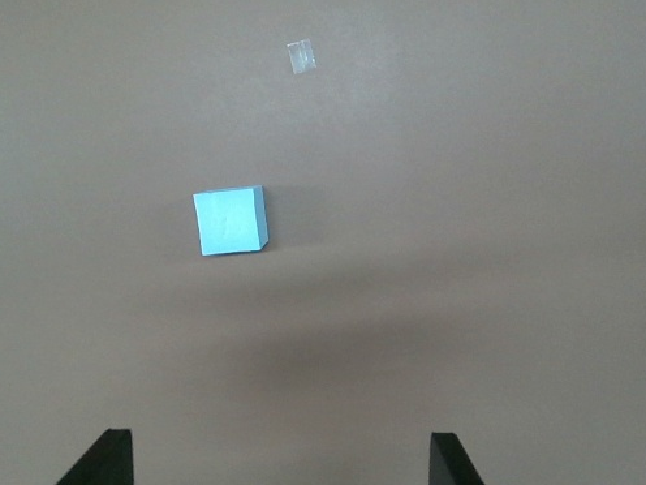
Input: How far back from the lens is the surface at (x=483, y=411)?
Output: 584 mm
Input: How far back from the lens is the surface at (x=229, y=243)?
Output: 503 mm
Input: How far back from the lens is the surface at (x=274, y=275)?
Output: 560 mm
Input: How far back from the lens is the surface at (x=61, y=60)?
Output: 521 mm
